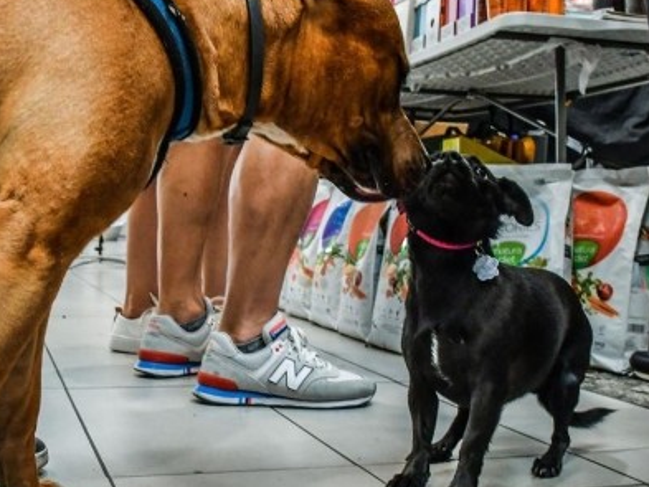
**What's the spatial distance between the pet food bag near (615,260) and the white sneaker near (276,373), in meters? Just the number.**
0.715

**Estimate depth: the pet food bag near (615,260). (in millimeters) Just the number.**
2065

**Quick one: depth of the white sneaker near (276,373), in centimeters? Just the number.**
170.7

